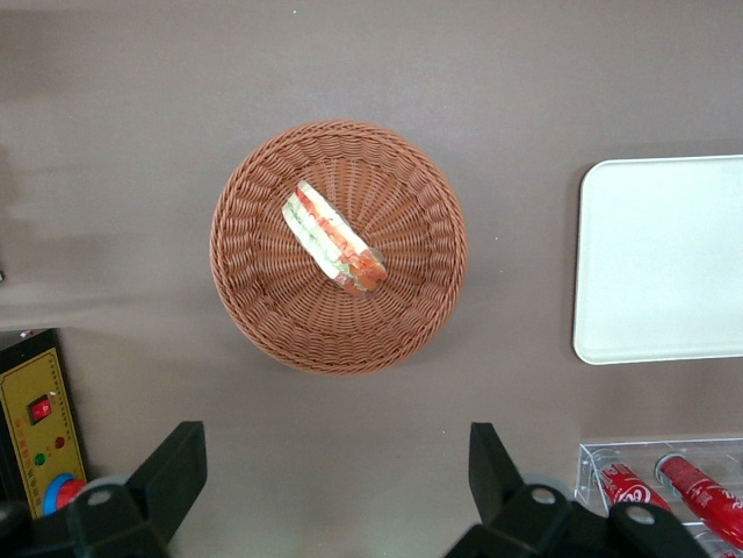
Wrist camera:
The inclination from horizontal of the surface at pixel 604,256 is 0°.
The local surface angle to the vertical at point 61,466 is 1°.
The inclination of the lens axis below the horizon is 79°.
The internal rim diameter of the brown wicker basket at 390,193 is 27.2 cm.
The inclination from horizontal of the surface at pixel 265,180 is 59°.
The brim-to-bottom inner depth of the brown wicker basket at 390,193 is 4.5 cm.
